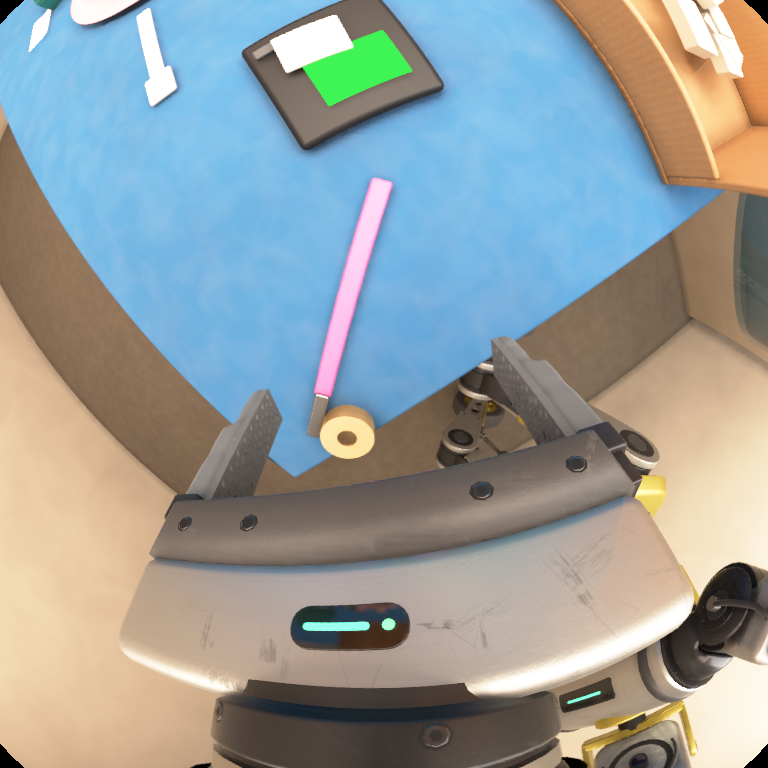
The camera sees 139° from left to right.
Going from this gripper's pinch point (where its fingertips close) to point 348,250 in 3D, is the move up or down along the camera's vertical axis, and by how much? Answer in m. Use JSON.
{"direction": "up", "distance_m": 0.138}

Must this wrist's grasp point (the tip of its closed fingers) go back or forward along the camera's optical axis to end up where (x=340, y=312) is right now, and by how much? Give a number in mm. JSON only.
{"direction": "forward", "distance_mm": 183}

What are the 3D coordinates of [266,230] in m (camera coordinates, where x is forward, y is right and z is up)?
(0.295, -0.125, 0.163)

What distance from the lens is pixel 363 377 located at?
0.385 meters

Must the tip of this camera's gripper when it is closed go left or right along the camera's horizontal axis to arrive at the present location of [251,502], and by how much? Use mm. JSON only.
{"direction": "left", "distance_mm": 30}

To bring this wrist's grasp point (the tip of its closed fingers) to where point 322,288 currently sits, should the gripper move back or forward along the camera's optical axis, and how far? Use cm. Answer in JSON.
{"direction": "forward", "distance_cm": 17.7}

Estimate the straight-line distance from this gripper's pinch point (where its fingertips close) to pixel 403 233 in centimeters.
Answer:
21.6

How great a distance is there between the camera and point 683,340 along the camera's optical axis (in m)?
1.072

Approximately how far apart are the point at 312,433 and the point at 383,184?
0.312 metres

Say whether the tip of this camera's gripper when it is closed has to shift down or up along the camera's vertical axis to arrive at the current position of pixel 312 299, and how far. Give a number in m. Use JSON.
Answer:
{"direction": "up", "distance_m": 0.092}

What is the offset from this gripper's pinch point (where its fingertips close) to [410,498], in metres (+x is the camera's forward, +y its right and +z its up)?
(-0.093, 0.007, -0.024)

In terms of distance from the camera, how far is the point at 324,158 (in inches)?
10.24

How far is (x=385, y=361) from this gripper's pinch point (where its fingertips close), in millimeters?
224

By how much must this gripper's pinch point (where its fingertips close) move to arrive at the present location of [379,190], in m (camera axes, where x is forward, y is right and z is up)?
(0.120, -0.003, 0.189)

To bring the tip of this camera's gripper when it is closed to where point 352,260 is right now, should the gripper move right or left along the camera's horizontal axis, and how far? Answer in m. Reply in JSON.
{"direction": "left", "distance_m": 0.030}

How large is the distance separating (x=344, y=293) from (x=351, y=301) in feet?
0.038

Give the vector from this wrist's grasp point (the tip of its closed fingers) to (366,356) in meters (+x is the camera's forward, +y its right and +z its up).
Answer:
(0.218, -0.019, 0.031)

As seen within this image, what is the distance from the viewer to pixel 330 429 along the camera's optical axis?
1.285 ft

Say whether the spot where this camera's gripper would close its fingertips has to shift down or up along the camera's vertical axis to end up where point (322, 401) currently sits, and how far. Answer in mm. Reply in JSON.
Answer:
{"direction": "down", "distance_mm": 23}
